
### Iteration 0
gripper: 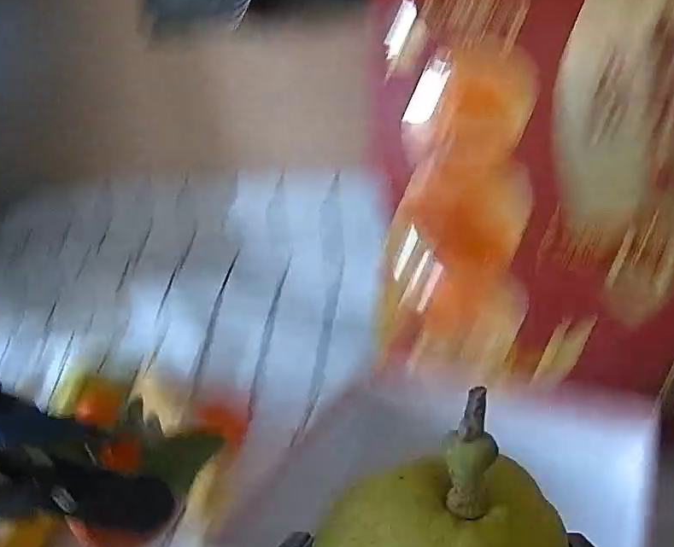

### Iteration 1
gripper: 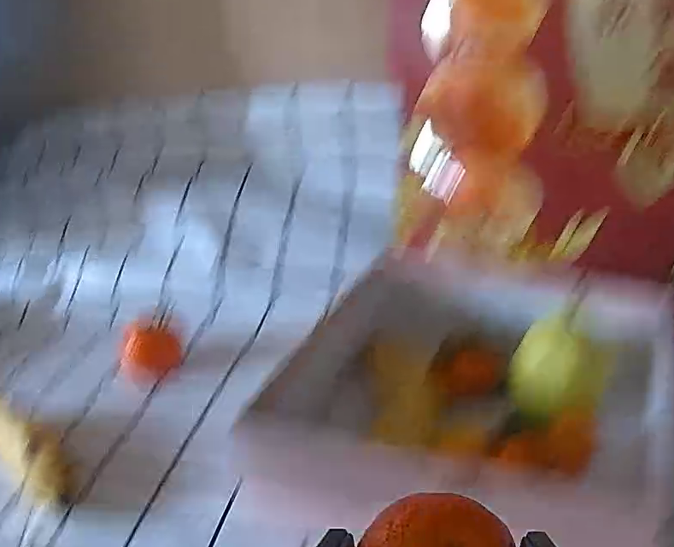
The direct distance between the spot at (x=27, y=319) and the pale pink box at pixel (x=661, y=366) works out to 52.1 cm.
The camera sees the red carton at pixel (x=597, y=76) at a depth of 36.6 cm.
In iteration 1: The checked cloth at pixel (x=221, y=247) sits 53.3 cm from the camera.
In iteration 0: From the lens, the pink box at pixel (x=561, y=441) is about 36.7 cm away.
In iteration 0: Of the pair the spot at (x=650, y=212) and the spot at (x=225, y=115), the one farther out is the spot at (x=225, y=115).
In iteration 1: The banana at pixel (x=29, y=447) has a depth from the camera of 33.9 cm.
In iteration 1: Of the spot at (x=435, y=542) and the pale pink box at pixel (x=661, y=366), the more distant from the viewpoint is the pale pink box at pixel (x=661, y=366).
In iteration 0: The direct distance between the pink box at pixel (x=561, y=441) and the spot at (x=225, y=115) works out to 37.7 cm.
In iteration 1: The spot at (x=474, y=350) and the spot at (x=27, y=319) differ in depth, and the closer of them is the spot at (x=474, y=350).
